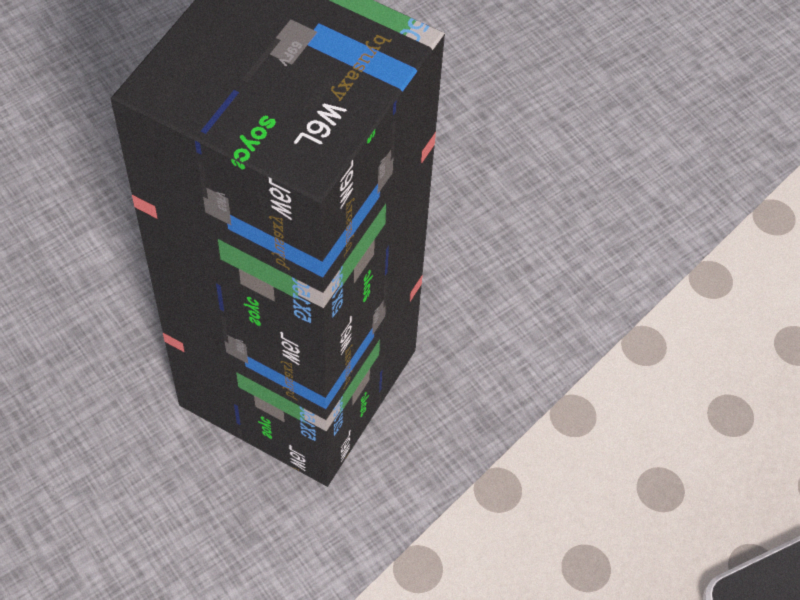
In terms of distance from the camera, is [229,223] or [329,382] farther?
[329,382]

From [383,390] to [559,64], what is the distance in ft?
0.651

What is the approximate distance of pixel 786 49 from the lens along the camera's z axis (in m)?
0.694

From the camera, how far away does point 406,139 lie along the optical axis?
1.460 feet

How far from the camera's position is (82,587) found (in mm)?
548

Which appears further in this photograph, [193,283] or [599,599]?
[599,599]

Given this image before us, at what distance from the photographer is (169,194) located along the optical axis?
0.442 m

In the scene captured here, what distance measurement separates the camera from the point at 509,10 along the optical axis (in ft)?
2.299

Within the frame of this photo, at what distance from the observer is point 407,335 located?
576 mm

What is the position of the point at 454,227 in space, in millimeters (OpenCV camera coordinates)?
(24, -32, 636)

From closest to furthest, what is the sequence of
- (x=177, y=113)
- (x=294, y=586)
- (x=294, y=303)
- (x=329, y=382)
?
(x=177, y=113) < (x=294, y=303) < (x=329, y=382) < (x=294, y=586)

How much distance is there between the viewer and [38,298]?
611 mm

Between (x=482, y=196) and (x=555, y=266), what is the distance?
0.048m

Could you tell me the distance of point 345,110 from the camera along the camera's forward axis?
16.26 inches

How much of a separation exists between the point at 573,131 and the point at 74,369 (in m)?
0.250

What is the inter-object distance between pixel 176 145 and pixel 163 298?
4.13 inches

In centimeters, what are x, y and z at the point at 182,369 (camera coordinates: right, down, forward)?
(-8.4, 2.7, 55.3)
